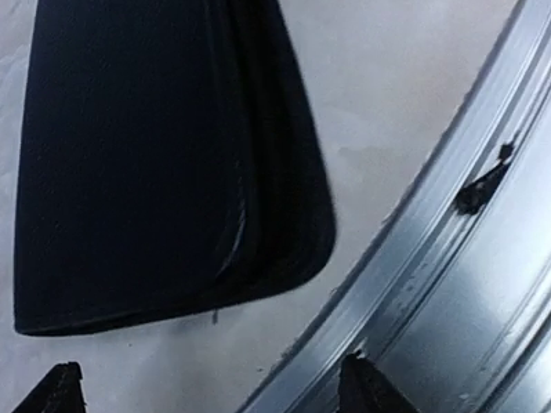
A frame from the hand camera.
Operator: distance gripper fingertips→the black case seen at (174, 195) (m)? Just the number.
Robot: 0.053
